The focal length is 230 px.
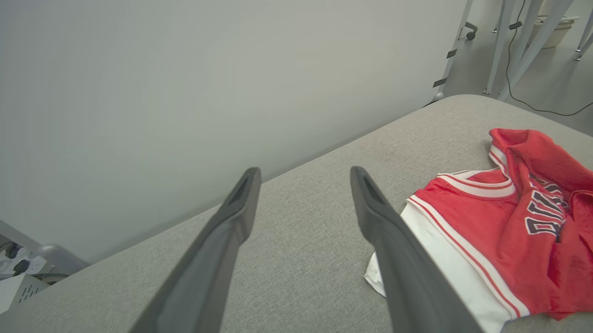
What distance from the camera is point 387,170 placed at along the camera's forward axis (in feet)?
1.24

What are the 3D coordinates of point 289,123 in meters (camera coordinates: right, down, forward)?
(-0.015, -0.090, 0.572)

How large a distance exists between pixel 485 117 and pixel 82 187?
847 mm

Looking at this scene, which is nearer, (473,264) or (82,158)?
(473,264)

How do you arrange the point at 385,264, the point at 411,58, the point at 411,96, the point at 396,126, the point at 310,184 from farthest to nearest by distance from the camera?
the point at 411,96, the point at 411,58, the point at 396,126, the point at 310,184, the point at 385,264

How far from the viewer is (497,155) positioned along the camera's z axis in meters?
0.35

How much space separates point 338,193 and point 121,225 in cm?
52.2

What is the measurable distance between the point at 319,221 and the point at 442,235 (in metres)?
0.15

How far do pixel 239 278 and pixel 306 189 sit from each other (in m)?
0.16

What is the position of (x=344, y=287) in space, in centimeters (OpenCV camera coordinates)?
(5.3, 14.0, 24.3)

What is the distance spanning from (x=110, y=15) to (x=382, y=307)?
0.51 meters

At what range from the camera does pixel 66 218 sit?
0.46 meters

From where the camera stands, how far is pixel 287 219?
322mm

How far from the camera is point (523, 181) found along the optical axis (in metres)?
0.29

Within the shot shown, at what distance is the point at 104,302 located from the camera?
25.9 centimetres

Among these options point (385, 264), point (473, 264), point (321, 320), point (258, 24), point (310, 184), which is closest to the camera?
point (385, 264)

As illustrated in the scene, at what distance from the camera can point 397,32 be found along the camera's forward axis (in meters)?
0.56

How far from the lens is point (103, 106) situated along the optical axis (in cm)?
37.5

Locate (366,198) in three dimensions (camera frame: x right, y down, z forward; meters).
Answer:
(0.026, 0.015, 0.085)

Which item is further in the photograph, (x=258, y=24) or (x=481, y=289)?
(x=258, y=24)

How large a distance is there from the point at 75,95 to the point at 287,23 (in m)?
0.38

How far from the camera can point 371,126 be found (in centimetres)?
72.6
